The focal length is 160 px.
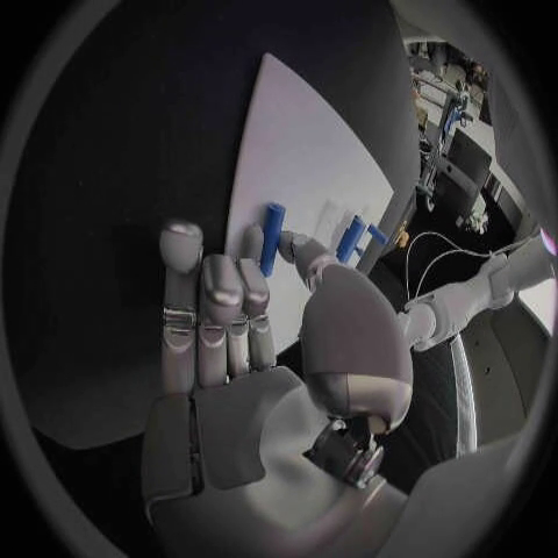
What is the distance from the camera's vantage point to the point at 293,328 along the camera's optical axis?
1.079ft

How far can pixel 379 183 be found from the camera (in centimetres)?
21.1

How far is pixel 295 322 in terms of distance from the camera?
0.317 metres

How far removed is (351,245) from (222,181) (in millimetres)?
167

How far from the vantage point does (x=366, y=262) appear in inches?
19.61

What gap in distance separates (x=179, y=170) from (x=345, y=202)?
7.18 inches

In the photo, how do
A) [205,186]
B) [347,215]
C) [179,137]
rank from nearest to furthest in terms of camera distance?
1. [179,137]
2. [205,186]
3. [347,215]

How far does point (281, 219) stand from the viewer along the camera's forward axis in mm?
115

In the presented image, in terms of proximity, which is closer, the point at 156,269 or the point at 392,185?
the point at 156,269

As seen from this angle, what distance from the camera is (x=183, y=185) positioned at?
77mm

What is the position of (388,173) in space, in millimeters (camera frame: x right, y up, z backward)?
(217, 160, -226)

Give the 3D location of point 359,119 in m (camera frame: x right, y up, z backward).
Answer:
(0.088, 0.133, -0.116)

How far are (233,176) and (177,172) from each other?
0.036 meters

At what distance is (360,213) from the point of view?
22.1cm

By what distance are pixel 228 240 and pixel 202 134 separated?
62 millimetres

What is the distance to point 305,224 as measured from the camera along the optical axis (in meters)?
0.157

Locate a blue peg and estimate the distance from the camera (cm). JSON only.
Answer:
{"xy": [271, 237], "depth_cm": 12.2}

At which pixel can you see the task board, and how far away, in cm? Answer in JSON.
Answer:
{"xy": [302, 162], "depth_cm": 11.1}

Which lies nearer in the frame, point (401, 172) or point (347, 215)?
point (347, 215)
